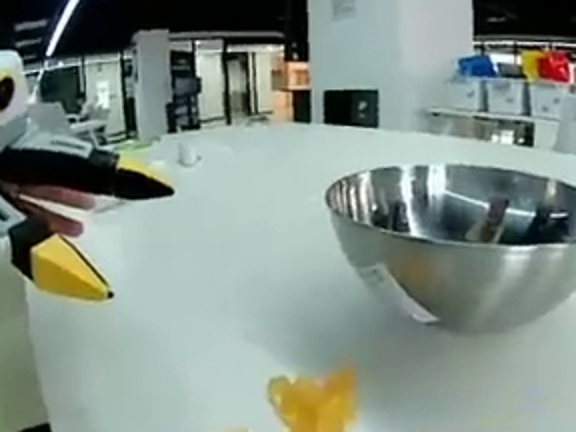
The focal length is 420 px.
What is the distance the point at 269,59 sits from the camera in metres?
5.698

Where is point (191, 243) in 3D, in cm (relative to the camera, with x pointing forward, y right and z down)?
(47.6, -11.2, 3.0)

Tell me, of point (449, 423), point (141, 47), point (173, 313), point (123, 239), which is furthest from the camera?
point (141, 47)

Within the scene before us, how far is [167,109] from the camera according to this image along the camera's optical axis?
628.5 cm

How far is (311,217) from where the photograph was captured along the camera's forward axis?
544mm

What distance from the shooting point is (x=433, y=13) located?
2.817 m

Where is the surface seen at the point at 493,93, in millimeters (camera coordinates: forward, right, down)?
(2385, 1289, -805)

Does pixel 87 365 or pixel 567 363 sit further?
pixel 87 365

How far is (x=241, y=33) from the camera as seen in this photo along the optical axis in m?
5.763

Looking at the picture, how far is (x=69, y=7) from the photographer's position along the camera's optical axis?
15.088ft

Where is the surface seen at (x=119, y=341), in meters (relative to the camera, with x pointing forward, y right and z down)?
(0.284, -0.126, 0.090)

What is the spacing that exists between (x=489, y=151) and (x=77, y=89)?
6.642 meters

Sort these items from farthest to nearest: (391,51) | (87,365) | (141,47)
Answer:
(141,47), (391,51), (87,365)

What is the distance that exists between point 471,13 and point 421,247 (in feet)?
12.176

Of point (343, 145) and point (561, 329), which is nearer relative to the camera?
point (561, 329)

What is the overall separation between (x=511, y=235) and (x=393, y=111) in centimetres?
275.3

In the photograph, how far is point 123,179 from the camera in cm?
28.5

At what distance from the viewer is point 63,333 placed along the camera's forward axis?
293 millimetres

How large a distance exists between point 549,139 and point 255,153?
193.0 cm

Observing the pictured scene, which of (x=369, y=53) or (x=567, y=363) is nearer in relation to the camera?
(x=567, y=363)

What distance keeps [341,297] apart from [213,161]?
2.435 feet

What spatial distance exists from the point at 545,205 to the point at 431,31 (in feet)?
9.897

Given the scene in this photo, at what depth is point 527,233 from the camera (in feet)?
0.958
